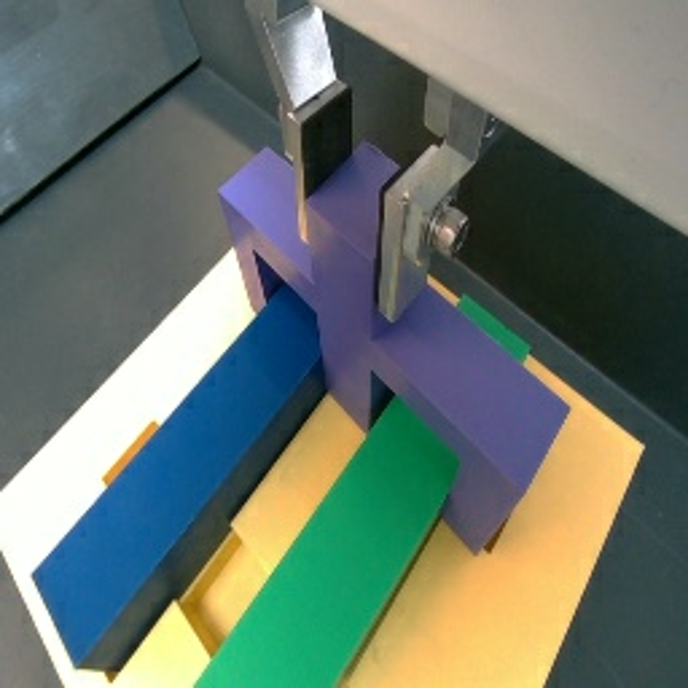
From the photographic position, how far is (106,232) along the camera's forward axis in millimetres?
353

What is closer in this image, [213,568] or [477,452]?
[477,452]

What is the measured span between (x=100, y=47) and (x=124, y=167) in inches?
3.74

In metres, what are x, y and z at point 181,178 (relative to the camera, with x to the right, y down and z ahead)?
(-0.138, -0.111, 0.373)

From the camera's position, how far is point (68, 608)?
0.160 meters

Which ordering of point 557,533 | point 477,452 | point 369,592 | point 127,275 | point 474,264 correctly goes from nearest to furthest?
1. point 477,452
2. point 369,592
3. point 557,533
4. point 474,264
5. point 127,275

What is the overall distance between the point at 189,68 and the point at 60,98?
0.124 meters

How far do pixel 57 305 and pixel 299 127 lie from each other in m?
0.282

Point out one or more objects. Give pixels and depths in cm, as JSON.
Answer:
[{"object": "green bar", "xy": [345, 565], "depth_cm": 16.0}, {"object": "blue bar", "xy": [189, 501], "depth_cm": 17.4}]

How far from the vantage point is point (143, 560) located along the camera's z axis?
0.544 feet

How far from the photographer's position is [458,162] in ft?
0.391

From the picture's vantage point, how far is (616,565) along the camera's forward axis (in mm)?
227

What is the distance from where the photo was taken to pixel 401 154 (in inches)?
11.92

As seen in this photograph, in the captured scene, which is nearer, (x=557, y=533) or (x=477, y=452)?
(x=477, y=452)

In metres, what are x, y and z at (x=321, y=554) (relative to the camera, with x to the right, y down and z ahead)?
(-0.006, 0.062, 0.163)

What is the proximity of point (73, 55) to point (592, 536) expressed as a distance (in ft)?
1.602

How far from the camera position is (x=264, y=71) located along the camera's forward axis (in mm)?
368

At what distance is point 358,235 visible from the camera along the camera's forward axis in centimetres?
14.1
